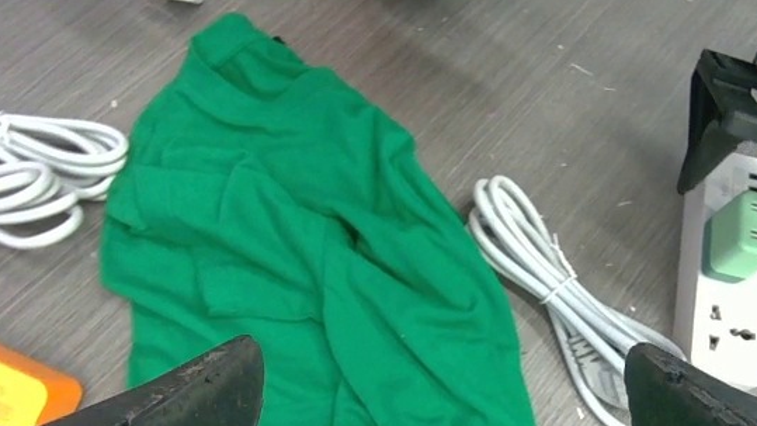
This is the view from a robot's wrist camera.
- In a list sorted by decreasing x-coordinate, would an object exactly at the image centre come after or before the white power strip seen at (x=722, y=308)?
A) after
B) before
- A
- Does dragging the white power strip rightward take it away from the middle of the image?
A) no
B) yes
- B
